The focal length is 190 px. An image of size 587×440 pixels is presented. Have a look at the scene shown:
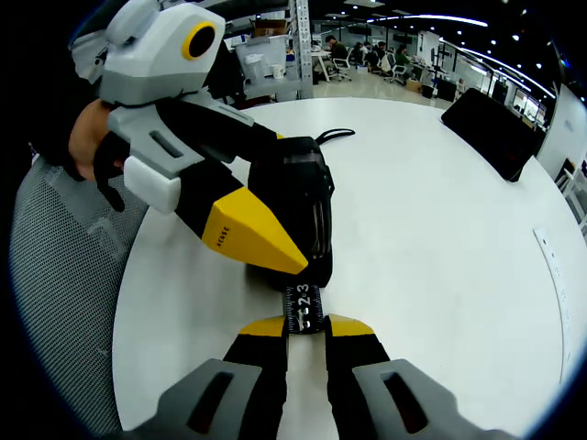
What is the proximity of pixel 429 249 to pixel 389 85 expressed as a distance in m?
4.64

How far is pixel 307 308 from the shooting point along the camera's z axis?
0.11 meters

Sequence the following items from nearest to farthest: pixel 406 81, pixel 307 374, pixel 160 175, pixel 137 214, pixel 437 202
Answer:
pixel 160 175, pixel 307 374, pixel 437 202, pixel 137 214, pixel 406 81

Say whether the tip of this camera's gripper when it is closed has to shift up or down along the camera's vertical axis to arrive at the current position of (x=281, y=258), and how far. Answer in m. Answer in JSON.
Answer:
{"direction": "up", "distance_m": 0.046}

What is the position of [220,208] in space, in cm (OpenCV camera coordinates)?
(-3.1, -0.6, 7.1)

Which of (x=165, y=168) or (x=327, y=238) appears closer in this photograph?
(x=165, y=168)

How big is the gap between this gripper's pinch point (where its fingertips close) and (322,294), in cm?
1.8

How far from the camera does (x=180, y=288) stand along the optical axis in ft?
0.47

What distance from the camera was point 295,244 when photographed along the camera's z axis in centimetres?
10.0

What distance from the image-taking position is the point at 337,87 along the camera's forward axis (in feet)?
9.53

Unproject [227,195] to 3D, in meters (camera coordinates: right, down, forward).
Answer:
(-0.030, -0.012, 0.076)

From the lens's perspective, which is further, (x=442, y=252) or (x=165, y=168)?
(x=442, y=252)

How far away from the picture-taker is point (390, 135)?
0.869 ft

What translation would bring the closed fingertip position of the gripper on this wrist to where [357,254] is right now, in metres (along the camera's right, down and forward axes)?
(0.041, -0.038, 0.024)

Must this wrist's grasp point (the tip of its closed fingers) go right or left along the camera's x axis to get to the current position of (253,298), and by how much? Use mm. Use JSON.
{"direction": "left", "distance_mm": 39}

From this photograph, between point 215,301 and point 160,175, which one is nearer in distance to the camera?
point 160,175

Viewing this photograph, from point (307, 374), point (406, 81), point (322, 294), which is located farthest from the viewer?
point (406, 81)

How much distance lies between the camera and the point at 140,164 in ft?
0.19

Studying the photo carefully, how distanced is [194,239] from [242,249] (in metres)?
0.12

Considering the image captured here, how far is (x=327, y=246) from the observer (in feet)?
0.35

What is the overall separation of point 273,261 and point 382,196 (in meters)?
0.14

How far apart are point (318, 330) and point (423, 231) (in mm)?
128

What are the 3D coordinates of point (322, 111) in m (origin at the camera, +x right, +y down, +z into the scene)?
(0.043, -0.224, 0.337)

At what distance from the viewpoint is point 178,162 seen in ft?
0.23

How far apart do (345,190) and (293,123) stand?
0.19 m

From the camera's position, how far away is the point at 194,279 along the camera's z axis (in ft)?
0.48

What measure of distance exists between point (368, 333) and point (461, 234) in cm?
15.3
